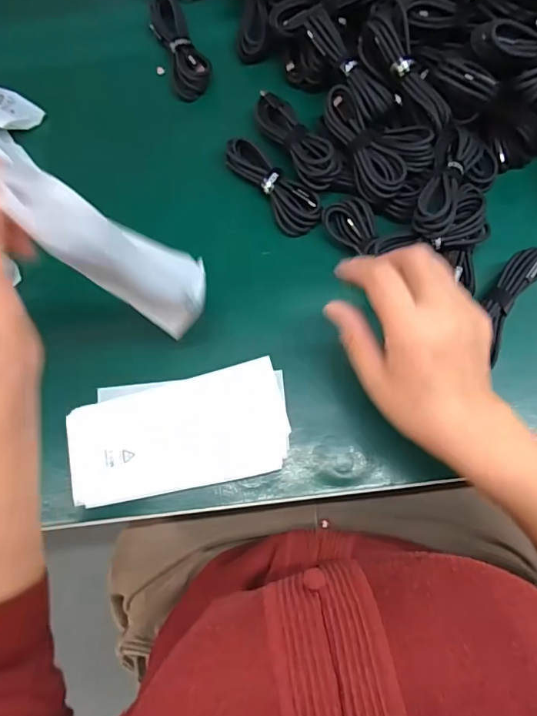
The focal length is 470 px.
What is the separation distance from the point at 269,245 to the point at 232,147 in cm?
10.0

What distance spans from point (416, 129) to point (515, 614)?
37.6cm

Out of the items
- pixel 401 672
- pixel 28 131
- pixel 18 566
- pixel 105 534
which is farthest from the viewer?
pixel 105 534

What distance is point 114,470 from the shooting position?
1.242 ft

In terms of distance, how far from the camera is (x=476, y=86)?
39.8 cm

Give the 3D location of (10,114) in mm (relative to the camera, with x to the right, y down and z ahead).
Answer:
(-246, -231, 459)

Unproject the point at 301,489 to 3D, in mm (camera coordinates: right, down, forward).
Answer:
(27, 108, 377)

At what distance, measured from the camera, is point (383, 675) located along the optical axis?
7.90 inches

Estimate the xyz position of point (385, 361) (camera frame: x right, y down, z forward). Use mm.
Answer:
(72, 3, 287)

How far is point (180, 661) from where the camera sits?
0.229 meters

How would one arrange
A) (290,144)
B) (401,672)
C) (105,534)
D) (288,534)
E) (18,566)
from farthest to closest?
1. (105,534)
2. (290,144)
3. (288,534)
4. (18,566)
5. (401,672)

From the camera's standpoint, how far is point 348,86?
42.2 centimetres

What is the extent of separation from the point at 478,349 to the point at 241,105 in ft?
1.191

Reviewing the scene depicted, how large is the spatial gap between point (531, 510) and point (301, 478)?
163 mm

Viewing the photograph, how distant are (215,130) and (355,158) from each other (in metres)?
0.156

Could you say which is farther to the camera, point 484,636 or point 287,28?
point 287,28

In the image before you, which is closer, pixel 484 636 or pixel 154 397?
pixel 484 636

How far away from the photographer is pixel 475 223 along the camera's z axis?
39.9 centimetres

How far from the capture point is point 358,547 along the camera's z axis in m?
0.361

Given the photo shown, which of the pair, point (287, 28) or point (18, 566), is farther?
point (287, 28)

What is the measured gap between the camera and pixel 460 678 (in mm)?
192

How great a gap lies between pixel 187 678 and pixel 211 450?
0.185 meters

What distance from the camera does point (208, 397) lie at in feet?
1.316
